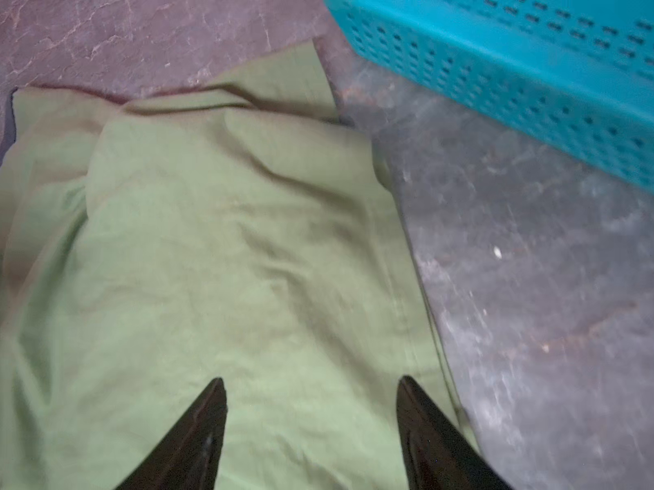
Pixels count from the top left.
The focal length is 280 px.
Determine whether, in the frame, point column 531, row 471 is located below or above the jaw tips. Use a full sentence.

Point column 531, row 471 appears below the jaw tips in the frame.

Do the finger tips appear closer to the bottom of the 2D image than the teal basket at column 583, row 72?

Yes.

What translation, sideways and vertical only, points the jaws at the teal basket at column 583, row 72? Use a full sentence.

The lateral and vertical move bringing the gripper in line with the teal basket at column 583, row 72 is 10.3 cm to the right and 9.3 cm up.

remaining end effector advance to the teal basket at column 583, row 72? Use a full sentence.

Measured along the approach axis, the fingertips are short of the teal basket at column 583, row 72 by 5.3 cm.

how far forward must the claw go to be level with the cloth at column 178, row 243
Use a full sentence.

In the pointing direction, the distance still to close between the jaws and the cloth at column 178, row 243 is 16.6 cm.

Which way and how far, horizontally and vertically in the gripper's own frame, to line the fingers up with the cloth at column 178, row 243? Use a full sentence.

The gripper should go 11.7 cm to the left and 3.1 cm down.

